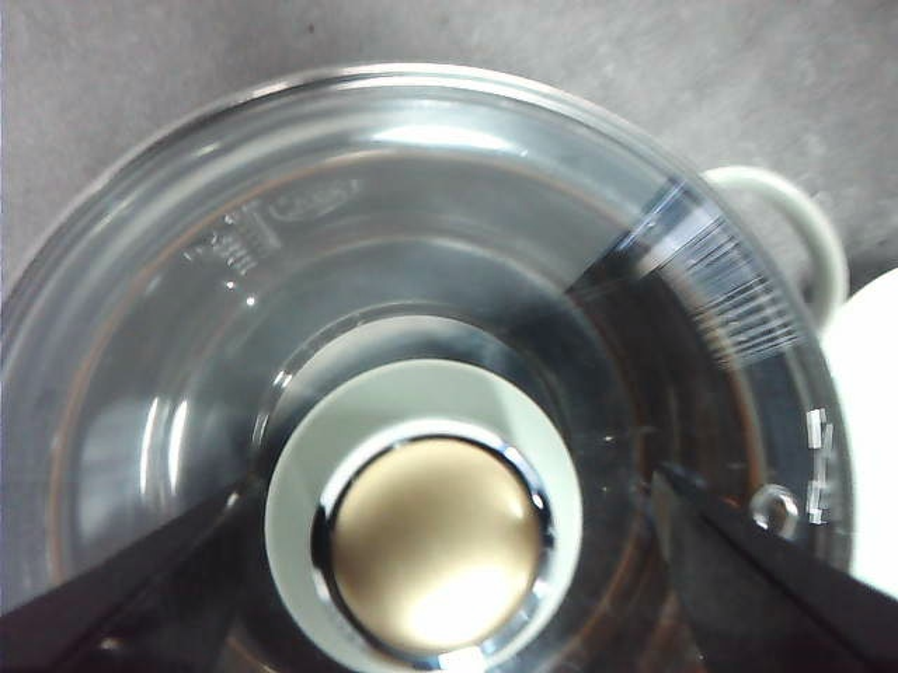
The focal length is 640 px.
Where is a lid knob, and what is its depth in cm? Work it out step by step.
Location: (428, 539)
Edge pixels: (357, 622), (511, 469)
Size in pixels = √((511 − 357)² + (622 − 469)²) = 217 px
Physical size ≈ 3.9 cm
Depth = focal length × physical size / size in pixels = 640 × 3.9 / 217 = 11.5 cm
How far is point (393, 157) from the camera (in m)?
0.187
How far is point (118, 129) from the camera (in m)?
0.312
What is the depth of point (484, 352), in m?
0.279
